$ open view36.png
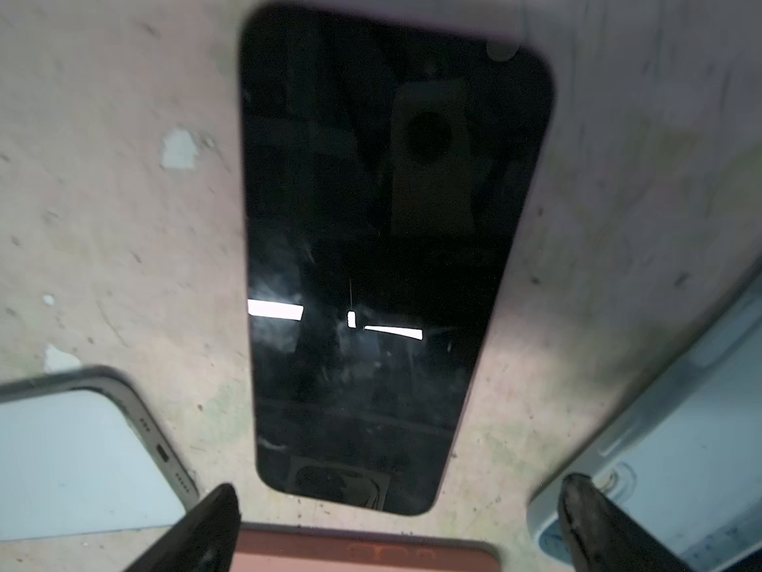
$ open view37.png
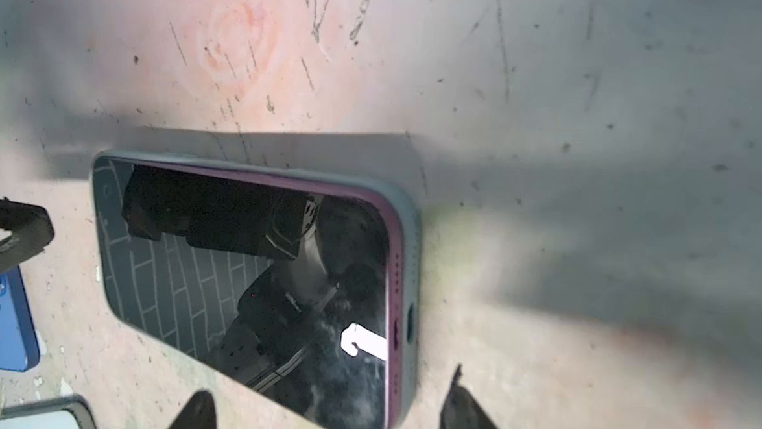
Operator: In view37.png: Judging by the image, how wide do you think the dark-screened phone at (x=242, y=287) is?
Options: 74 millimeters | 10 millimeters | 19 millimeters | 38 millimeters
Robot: 74 millimeters
